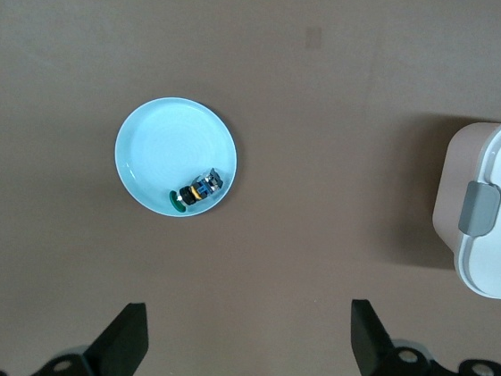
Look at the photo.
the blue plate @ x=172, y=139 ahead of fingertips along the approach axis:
15.1 in
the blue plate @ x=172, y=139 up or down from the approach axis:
up
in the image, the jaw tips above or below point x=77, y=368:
above
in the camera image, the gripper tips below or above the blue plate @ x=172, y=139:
below
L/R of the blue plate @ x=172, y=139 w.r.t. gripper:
left
